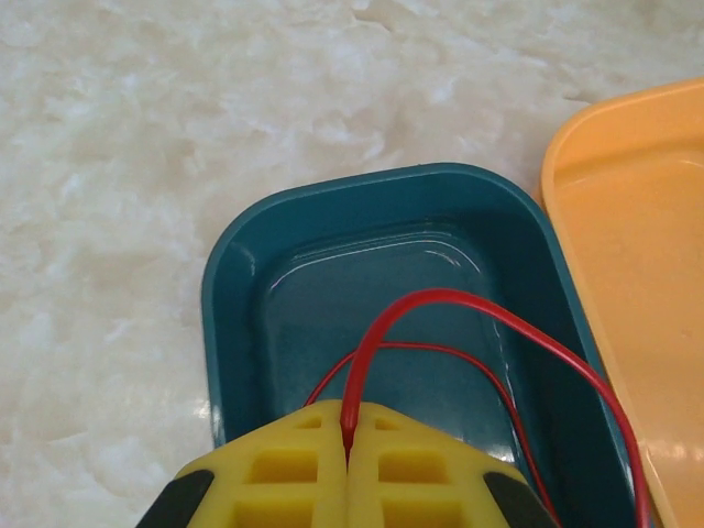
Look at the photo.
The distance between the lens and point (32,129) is 29.5 cm.
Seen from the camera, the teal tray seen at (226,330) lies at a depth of 20.1 cm.
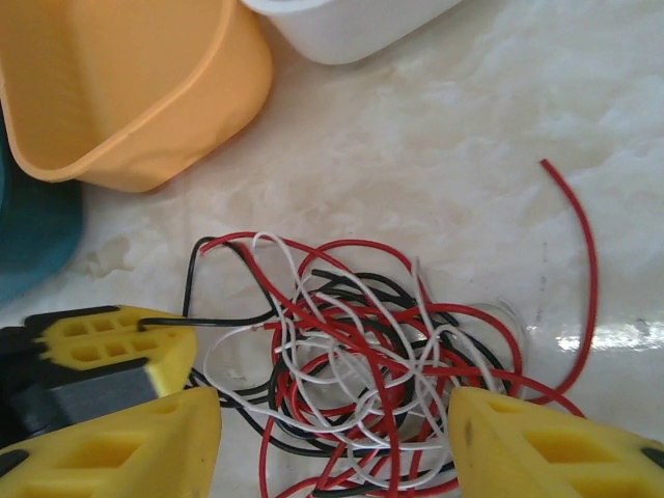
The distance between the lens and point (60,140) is 26.2 cm.
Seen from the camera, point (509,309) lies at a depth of 19.1 cm.
